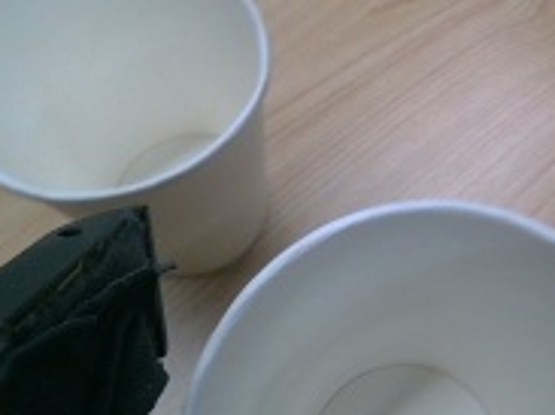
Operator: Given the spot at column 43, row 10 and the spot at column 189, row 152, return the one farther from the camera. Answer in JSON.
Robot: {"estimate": "spot at column 189, row 152"}
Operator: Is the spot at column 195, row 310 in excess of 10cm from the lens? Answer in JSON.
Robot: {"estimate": true}
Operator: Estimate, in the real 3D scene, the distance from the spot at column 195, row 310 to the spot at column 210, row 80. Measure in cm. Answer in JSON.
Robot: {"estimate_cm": 7.7}
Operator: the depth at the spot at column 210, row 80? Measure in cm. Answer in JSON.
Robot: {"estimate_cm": 22.0}
